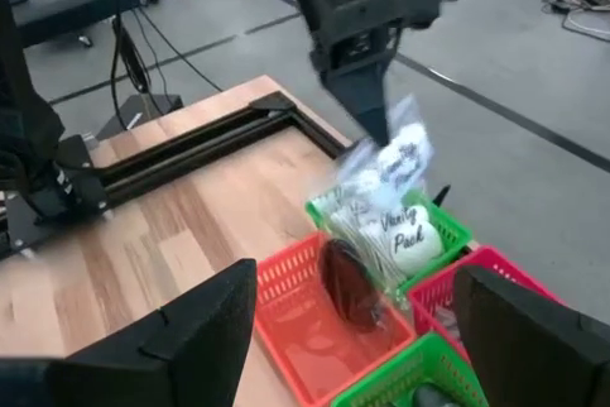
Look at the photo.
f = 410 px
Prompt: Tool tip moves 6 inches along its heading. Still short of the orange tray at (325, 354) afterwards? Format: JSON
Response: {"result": true}

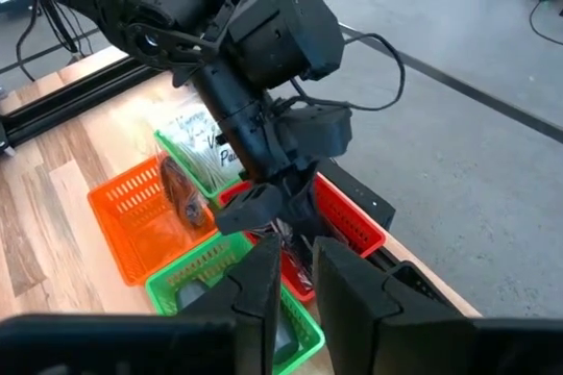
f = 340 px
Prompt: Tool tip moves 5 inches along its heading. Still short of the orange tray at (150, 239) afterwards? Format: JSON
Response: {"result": true}

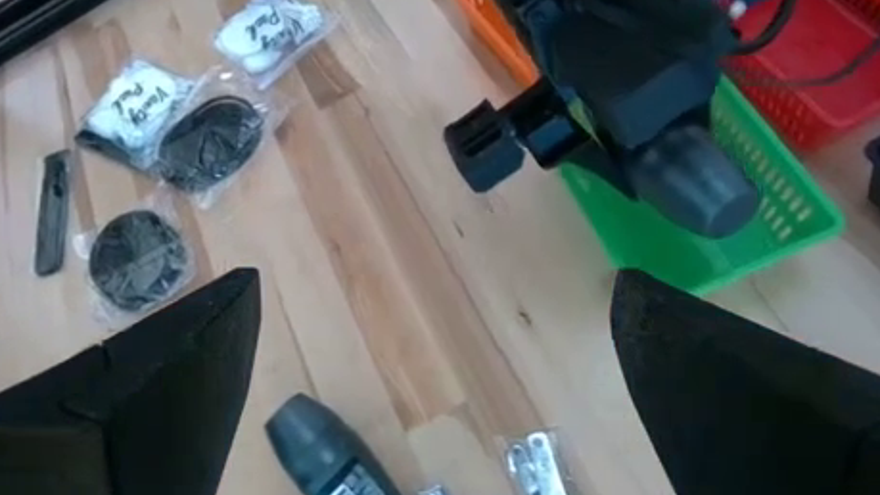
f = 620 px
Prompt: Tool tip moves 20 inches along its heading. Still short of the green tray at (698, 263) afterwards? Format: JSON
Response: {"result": false}

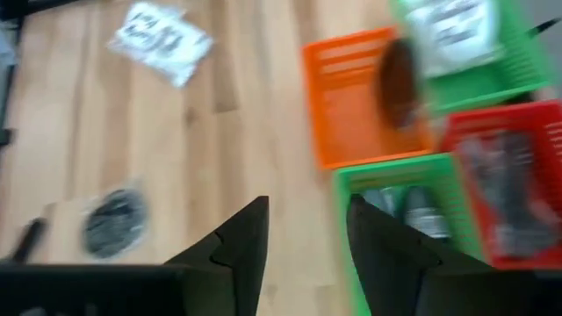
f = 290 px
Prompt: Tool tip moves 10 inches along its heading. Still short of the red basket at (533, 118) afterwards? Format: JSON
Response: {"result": false}

